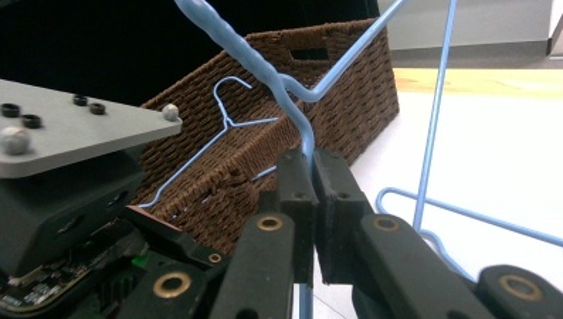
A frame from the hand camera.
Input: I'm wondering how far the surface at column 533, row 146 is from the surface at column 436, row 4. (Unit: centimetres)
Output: 147.6 cm
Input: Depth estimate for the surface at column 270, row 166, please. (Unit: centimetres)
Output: 27.4 cm
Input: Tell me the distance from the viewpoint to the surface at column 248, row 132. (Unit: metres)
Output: 0.500 m
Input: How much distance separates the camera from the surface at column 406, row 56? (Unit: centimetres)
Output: 168.1 cm
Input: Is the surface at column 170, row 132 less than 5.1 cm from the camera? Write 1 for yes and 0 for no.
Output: 0
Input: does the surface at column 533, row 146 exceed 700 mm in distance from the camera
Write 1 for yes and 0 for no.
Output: 0
